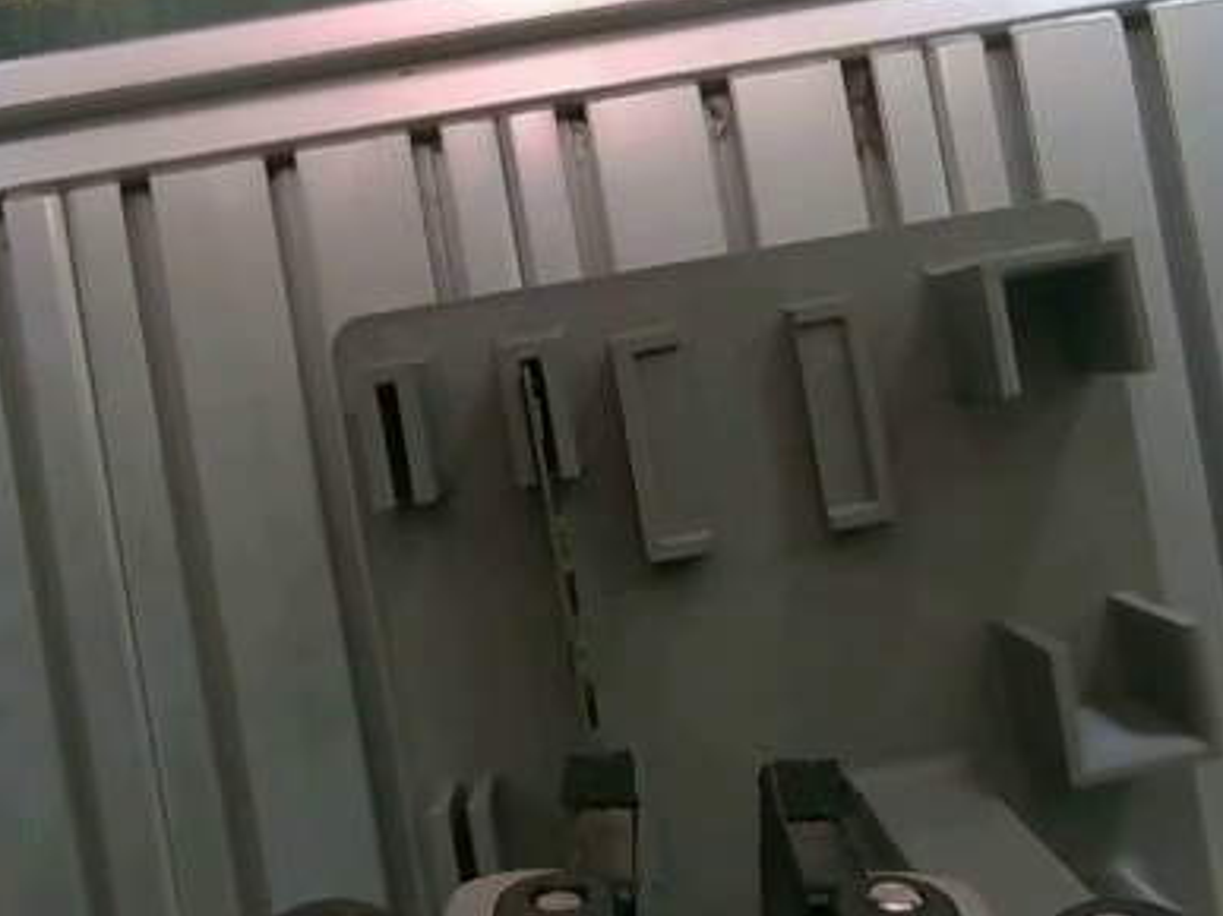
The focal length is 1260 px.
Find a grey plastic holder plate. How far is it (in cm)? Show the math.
Location: (804, 510)
Edge pixels: (396, 710), (1158, 596)
Span in pixels = sqrt((1158 - 396)^2 + (710 - 596)^2) = 770 px
Real span: about 20.4 cm
Depth = focal length * real span / span in pixels = 1260 * 20.4 / 770 = 33.4 cm
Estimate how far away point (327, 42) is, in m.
0.34
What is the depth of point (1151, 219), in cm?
34.3
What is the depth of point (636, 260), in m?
0.34
